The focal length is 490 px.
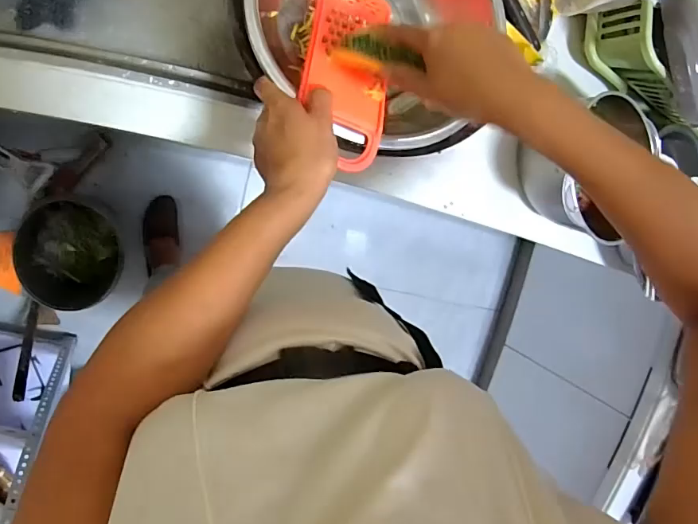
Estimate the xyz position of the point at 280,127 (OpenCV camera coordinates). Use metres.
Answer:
(-0.055, -0.109, 0.383)

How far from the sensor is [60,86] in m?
0.447

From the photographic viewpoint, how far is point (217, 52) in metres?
0.695

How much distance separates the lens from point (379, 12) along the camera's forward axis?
19.70 inches

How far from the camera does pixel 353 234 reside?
4.650ft

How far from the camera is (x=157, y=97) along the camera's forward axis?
49.6 centimetres

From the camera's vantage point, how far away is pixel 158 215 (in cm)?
121.7

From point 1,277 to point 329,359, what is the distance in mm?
1151

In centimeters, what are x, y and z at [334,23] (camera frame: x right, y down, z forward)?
(-1.1, -24.4, 46.1)

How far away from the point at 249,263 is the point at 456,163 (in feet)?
1.303

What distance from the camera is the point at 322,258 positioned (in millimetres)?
1418

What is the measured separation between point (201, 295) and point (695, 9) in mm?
780

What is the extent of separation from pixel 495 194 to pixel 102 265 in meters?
0.901

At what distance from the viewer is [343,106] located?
43.4cm

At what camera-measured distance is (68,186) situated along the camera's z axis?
1.044 metres

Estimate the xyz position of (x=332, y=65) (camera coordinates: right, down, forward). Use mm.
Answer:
(-13, -186, 436)
